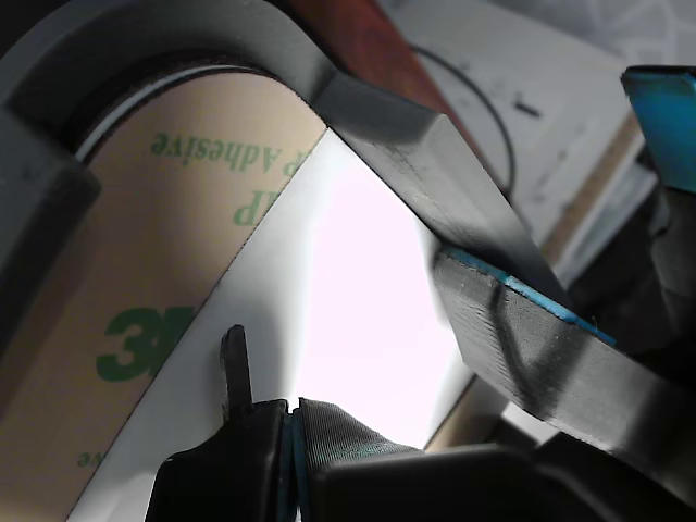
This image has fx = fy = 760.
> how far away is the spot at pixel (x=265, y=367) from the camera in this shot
Looks like 13 centimeters.
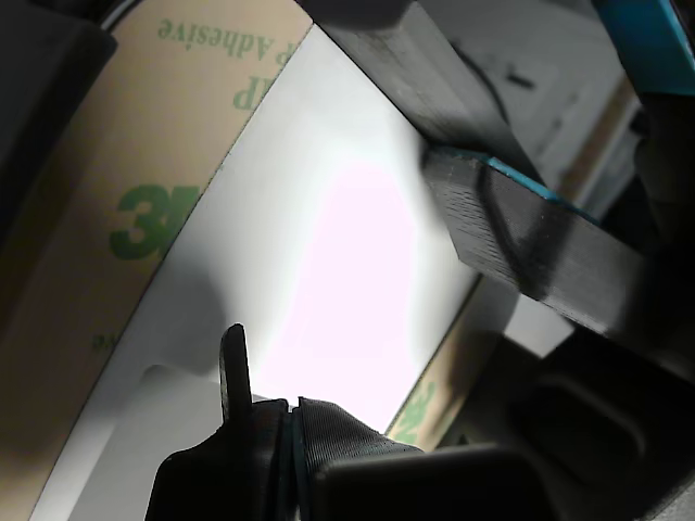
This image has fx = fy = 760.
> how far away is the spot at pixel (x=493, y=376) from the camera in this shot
Looks like 22 centimeters.
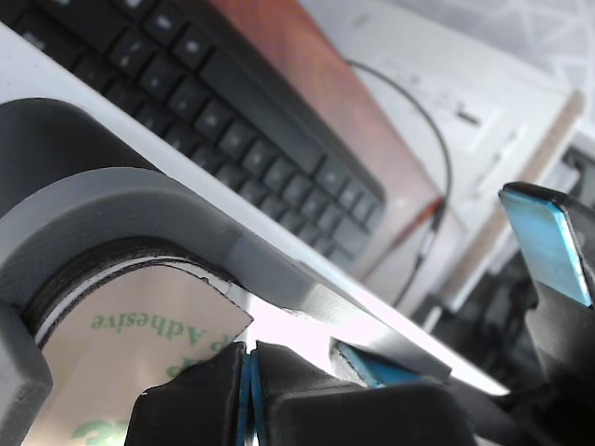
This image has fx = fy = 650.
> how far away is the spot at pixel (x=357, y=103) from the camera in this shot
Looks like 72 centimeters.
